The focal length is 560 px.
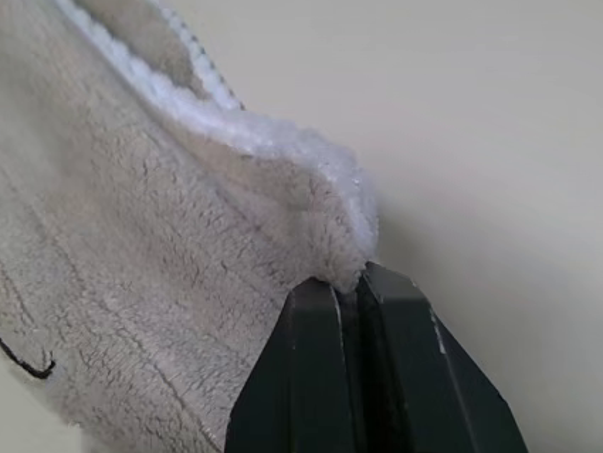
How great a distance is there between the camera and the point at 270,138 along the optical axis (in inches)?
4.00

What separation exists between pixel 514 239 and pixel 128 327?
126mm

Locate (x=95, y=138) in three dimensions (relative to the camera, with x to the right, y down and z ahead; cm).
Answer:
(-4.6, -2.0, 12.4)

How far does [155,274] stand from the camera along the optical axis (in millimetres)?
109

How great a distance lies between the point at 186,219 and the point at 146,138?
0.071 feet

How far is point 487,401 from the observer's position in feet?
0.208

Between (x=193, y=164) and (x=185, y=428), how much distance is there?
5.1 cm

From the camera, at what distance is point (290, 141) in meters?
0.099

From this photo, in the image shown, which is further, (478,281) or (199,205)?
(478,281)

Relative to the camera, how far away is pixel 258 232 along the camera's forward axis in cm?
10.7

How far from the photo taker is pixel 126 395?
3.81 inches

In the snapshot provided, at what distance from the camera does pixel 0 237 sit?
11.8cm

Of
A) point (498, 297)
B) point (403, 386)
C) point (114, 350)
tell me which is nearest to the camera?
point (403, 386)

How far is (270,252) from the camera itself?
104 millimetres

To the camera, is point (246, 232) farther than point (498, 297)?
No

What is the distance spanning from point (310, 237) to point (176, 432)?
4.0 cm

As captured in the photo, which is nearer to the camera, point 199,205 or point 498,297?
point 199,205

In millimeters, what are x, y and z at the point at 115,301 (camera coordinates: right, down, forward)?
(-36, 15, 107)

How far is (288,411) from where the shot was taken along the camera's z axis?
62 millimetres

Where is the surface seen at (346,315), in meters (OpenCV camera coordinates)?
(0.007, 0.013, 0.081)

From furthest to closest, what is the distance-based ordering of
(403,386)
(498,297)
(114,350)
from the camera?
(498,297), (114,350), (403,386)

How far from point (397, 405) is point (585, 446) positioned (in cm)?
10.7
